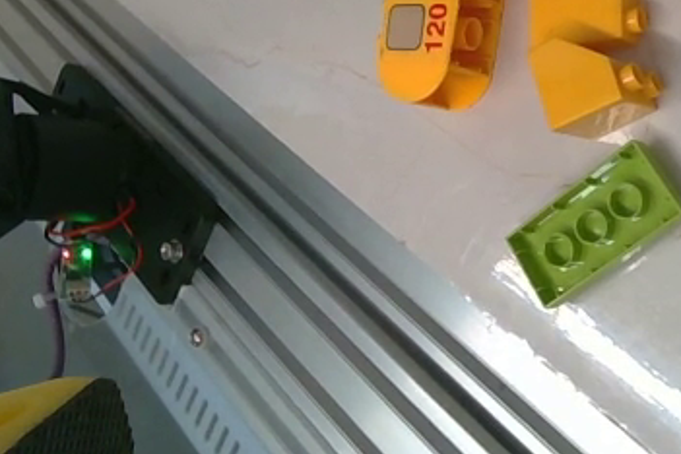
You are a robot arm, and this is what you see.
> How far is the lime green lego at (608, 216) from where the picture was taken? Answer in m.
0.273 m.
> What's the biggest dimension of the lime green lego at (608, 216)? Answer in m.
0.063 m.
